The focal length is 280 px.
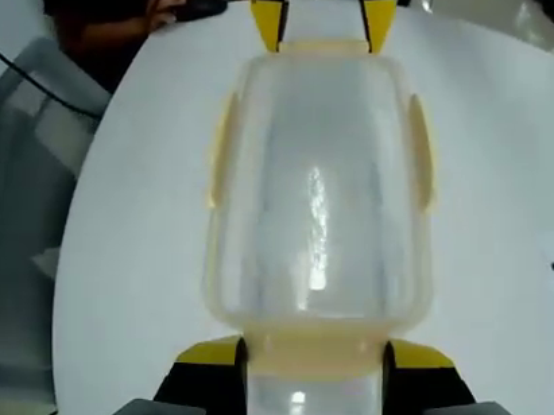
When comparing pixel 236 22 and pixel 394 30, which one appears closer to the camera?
pixel 394 30

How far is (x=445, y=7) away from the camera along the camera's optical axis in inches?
69.06

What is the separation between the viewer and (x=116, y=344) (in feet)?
0.747

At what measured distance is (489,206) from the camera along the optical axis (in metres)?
0.245

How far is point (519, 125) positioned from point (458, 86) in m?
0.108

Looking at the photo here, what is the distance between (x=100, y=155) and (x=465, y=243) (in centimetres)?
43.7

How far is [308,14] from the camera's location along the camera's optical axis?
40.3cm

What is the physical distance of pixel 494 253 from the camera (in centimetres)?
22.5

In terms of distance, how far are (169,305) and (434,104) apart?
0.374 meters

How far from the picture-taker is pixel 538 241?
22.1 centimetres

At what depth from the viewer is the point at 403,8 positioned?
409mm

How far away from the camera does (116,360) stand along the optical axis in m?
0.221

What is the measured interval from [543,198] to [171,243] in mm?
434

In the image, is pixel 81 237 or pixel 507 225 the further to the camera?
pixel 81 237

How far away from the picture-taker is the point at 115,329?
0.767 feet

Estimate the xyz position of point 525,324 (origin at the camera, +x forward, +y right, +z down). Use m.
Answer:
(0.190, 0.249, 0.120)

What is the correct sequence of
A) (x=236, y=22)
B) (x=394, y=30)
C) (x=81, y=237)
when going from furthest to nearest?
1. (x=236, y=22)
2. (x=394, y=30)
3. (x=81, y=237)

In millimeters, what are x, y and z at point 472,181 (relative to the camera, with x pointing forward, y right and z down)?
(258, 211, -31)

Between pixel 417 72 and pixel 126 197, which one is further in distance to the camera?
pixel 417 72

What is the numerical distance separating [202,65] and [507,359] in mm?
516

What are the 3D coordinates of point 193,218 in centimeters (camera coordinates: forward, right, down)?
(27.0, -8.2, 1.1)

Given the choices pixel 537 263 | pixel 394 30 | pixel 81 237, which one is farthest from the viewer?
pixel 394 30

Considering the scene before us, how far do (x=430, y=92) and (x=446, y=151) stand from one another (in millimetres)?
97
